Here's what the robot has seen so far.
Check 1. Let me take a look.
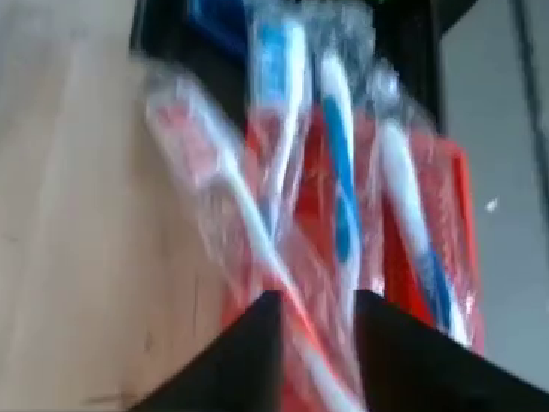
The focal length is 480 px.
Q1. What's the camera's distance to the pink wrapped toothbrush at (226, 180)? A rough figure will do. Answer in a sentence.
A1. That's 17 cm.

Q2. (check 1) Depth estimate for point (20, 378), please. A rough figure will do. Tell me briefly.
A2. 18 cm, roughly.

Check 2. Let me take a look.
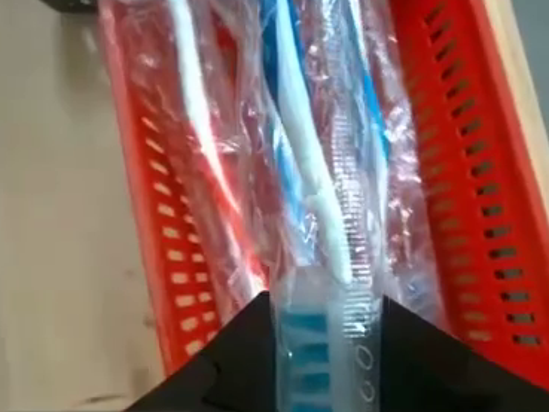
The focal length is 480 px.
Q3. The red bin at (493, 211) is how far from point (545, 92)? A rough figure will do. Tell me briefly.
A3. Somewhere around 9 cm.

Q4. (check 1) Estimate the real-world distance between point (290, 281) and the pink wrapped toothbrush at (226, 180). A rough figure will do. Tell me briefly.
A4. ~4 cm

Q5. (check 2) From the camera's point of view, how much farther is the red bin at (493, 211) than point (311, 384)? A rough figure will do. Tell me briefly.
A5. 6 cm farther.

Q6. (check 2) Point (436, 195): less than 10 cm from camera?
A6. no

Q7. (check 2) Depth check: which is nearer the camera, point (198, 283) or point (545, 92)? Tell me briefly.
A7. Looks like point (198, 283).

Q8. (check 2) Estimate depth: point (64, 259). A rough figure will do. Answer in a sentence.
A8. It's about 19 cm away.

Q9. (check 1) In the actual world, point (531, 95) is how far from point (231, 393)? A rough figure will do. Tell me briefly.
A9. Straight line: 214 cm.

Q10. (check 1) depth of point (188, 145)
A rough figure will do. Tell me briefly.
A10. 17 cm from the camera.

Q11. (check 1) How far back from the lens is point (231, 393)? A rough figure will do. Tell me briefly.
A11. Estimated at 6 cm.

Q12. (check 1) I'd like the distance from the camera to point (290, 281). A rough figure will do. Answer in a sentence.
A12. It's roughly 17 cm from the lens.

